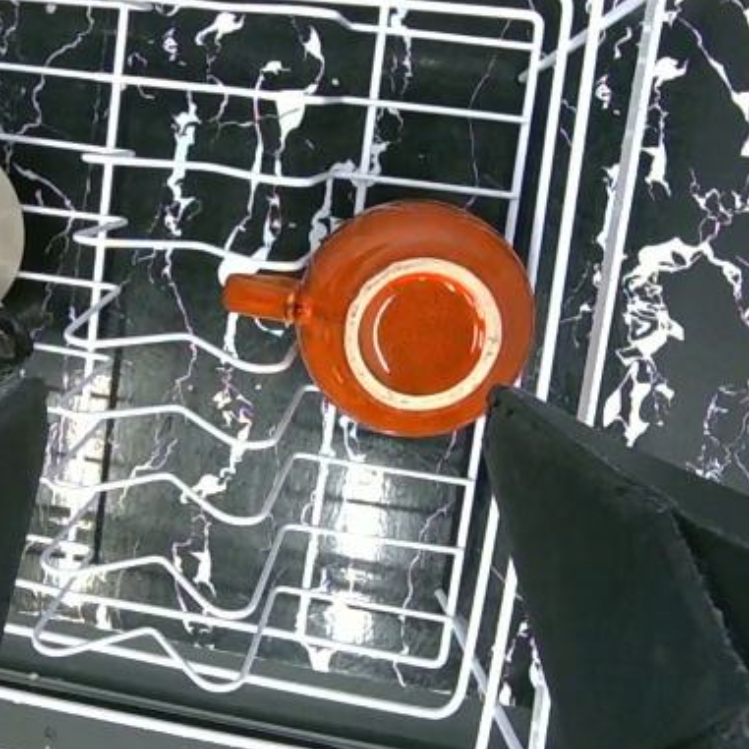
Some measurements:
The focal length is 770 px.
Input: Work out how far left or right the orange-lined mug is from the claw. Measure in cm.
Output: 5 cm to the right
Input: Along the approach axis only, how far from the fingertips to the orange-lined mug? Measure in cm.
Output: approx. 8 cm
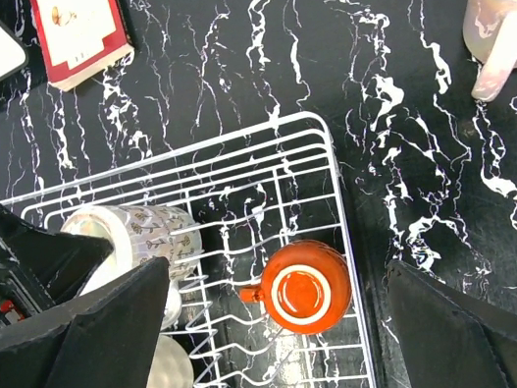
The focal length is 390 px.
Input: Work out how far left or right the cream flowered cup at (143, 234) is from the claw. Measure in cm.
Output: 12 cm to the left
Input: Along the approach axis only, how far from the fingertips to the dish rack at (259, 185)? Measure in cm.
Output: approx. 23 cm
